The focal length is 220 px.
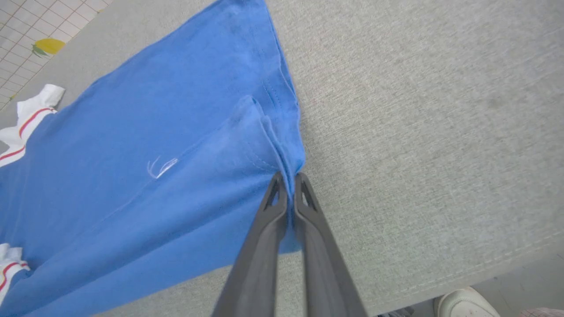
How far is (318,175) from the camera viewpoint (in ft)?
0.478

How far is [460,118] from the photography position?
13.1cm

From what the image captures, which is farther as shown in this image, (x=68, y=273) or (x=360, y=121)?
(x=68, y=273)

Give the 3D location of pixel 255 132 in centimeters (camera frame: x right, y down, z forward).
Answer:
(-1.6, -1.5, 13.2)

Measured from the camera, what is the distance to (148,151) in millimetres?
187

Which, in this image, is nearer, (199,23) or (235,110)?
(235,110)

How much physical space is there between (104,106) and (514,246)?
343mm

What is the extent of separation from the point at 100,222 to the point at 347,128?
0.728ft

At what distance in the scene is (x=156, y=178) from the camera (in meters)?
0.174

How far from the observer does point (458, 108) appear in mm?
132

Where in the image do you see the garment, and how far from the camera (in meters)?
[154, 145], 0.186 meters

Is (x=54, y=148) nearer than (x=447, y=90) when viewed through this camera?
No

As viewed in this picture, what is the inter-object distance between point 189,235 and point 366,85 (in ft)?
0.522

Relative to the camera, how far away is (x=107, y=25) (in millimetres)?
287

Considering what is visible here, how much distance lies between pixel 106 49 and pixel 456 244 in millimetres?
396

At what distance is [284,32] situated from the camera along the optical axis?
0.173 metres

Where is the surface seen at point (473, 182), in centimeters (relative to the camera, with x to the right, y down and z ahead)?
(11.2, 1.4, 12.4)

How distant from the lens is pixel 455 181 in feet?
0.417
